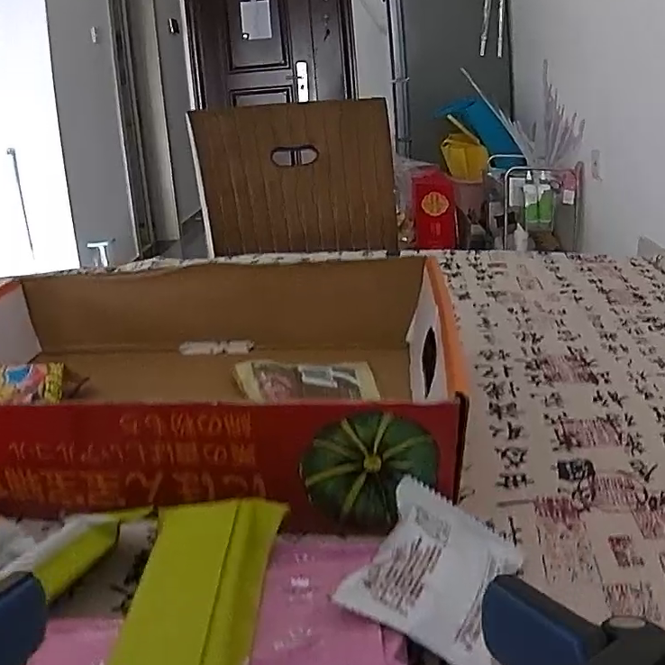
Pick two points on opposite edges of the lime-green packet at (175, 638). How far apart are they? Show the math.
Actual size: about 4.3 cm
Endpoints: (120, 627), (250, 653)
Apparent size = sqrt((250 - 120)^2 + (653 - 627)^2) = 133 px
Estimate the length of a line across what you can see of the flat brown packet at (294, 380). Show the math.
Actual size: about 9.2 cm
Endpoints: (235, 380), (374, 380)
Apparent size = 374 - 235 = 139 px
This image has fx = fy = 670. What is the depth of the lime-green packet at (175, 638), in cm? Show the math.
Distance = focal length * actual size / apparent size = 670 * 4.3 / 133 = 21.7 cm
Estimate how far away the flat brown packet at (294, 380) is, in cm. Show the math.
Distance = focal length * actual size / apparent size = 670 * 9.2 / 139 = 44.3 cm
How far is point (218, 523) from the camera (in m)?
0.253
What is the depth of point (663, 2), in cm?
107.1
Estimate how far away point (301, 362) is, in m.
0.481
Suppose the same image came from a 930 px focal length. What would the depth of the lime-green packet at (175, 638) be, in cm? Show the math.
Distance = focal length * actual size / apparent size = 930 * 4.3 / 133 = 30.1 cm
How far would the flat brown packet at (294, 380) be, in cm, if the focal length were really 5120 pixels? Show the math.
Distance = focal length * actual size / apparent size = 5120 * 9.2 / 139 = 338.9 cm
